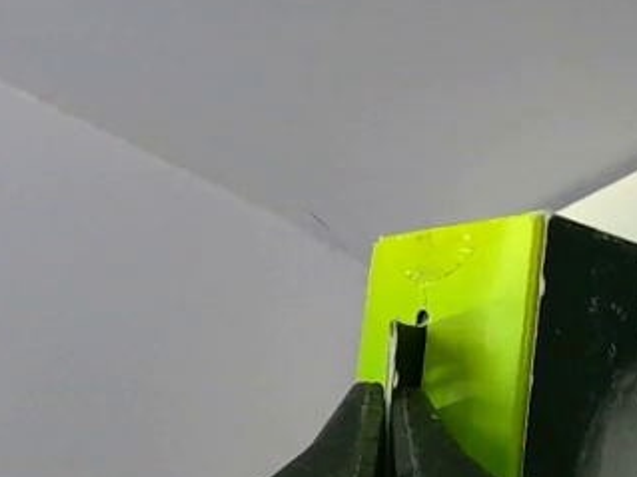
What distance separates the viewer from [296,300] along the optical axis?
925mm

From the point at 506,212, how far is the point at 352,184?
17.0 cm

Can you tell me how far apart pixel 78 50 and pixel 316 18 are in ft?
0.802

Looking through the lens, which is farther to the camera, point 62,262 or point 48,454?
point 62,262

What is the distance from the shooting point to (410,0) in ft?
2.089

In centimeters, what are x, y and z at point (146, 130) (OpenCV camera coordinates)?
(-18.0, -11.3, 86.1)

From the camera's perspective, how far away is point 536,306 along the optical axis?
0.136 m

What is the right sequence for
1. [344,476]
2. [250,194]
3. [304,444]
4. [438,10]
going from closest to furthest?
[344,476], [438,10], [304,444], [250,194]

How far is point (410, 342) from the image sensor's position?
14.6 centimetres

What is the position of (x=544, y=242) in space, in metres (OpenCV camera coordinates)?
(0.041, 0.001, 0.139)

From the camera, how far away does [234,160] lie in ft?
2.871

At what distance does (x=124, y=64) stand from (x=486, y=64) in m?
0.342

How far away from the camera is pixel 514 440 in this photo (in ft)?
0.425

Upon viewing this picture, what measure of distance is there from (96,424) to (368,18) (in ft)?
1.463

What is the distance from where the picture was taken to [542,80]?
0.675 metres

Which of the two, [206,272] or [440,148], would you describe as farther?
[206,272]

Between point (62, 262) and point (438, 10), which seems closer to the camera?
point (438, 10)

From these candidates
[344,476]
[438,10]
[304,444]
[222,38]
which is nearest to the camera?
[344,476]

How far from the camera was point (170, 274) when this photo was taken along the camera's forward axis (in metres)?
0.851

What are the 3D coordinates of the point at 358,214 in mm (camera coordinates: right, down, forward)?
(48, -27, 914)

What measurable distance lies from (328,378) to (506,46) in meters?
0.435

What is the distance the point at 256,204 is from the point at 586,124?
1.305ft

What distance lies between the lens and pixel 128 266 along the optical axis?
831 mm
